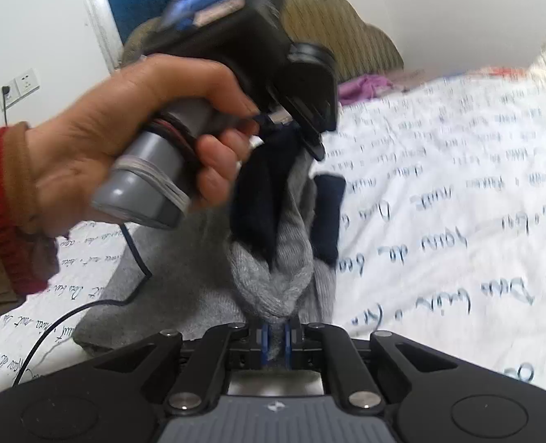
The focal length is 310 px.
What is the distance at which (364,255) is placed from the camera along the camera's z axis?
229mm

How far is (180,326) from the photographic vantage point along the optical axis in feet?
0.572

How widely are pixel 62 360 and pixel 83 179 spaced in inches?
7.75

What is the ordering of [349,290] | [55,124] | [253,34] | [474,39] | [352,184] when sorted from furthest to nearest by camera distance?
[474,39], [352,184], [349,290], [253,34], [55,124]

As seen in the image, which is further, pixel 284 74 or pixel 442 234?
pixel 442 234

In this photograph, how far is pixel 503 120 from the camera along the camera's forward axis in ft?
1.205

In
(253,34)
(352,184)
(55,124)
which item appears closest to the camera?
(55,124)

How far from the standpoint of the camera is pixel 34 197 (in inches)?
4.00

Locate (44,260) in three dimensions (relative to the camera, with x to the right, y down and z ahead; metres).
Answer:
(-0.112, 0.017, 0.119)

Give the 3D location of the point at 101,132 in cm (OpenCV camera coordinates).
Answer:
(-7.6, -4.0, 11.8)

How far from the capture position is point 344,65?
1.526 m

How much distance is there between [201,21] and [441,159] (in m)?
0.305

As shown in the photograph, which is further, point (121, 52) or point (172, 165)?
point (121, 52)

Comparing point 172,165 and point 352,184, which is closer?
point 172,165

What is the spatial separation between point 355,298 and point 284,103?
0.143m

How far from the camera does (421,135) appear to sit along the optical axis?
0.418 m

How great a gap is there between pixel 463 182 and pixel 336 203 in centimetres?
13.6

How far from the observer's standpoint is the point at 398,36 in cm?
175.8

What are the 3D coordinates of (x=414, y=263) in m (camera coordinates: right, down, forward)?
(0.102, 0.029, 0.202)

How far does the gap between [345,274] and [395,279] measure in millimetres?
38

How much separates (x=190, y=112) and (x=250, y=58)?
0.172 feet

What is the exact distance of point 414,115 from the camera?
1.698 feet

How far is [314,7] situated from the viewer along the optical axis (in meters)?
1.339
